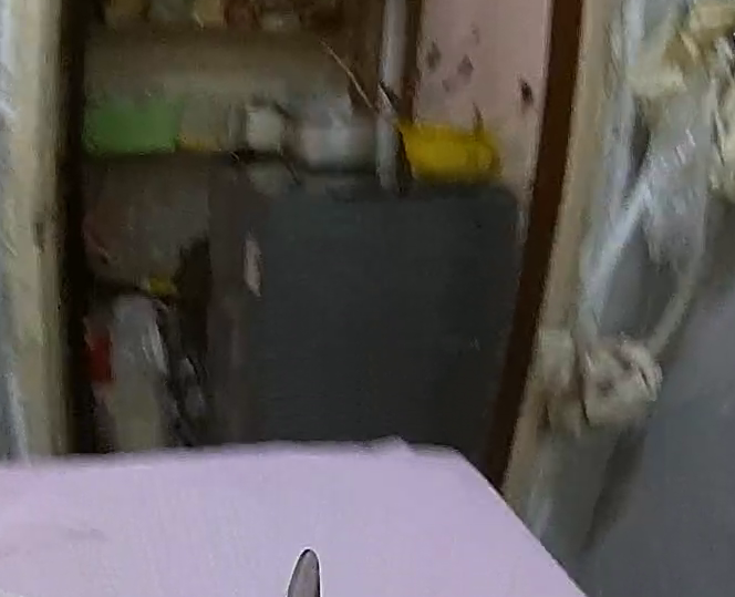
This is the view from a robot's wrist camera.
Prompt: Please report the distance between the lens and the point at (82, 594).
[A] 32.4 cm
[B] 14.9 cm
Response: A

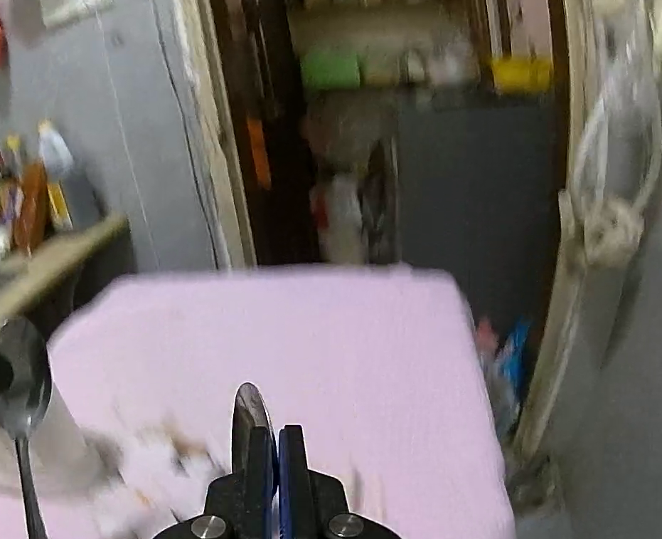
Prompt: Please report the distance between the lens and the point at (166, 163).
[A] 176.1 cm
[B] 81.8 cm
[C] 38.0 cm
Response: B

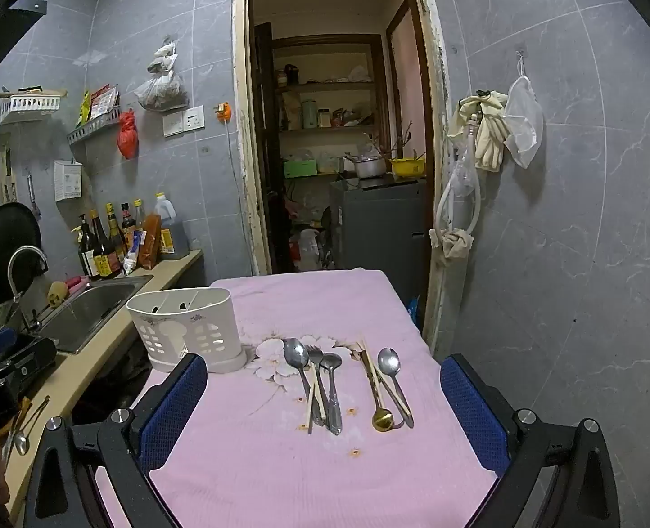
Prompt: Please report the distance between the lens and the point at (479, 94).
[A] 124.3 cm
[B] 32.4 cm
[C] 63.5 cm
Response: C

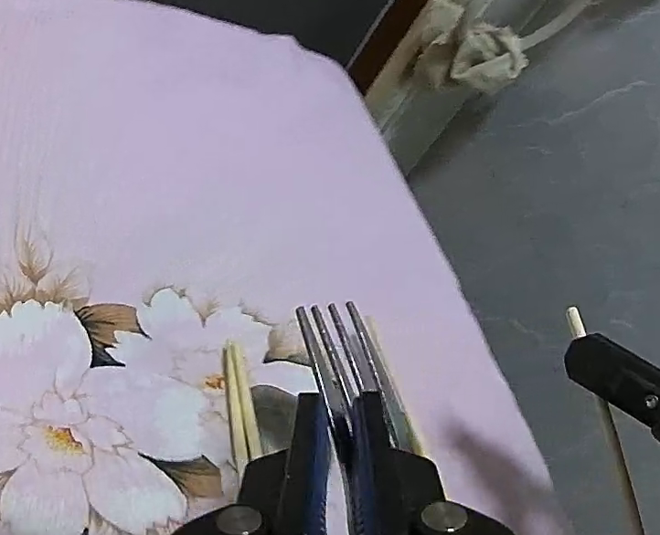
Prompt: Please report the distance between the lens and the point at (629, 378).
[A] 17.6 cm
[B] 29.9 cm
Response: A

